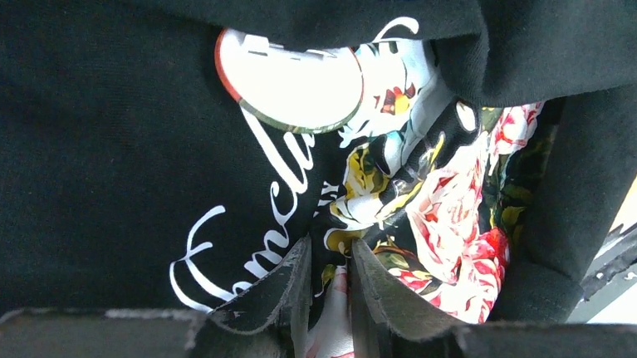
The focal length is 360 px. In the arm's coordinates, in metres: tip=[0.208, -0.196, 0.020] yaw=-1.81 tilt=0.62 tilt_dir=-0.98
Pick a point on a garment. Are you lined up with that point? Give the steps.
Garment: at (150, 197)
Where the gripper would land, going straight down: (331, 244)
Gap right in the picture ≈ -0.064 m
Gap up in the picture ≈ 0.029 m
Picture right, in the arm's axes = (cos(yaw), sin(yaw)) = (cos(-1.81), sin(-1.81)) = (-0.237, -0.972)
Picture up, in the arm's axes = (-sin(yaw), cos(yaw)) = (0.972, -0.237)
Move = gap right × picture right + gap up × picture up = -0.064 × (-0.237, -0.972) + 0.029 × (0.972, -0.237) = (0.043, 0.055) m
Target = tip + move = (0.208, -0.196) + (0.043, 0.055) = (0.251, -0.141) m
Distance to move = √(0.043² + 0.055²) = 0.070 m
Lined up (within 0.02 m)? 0.070 ≥ 0.02, so no
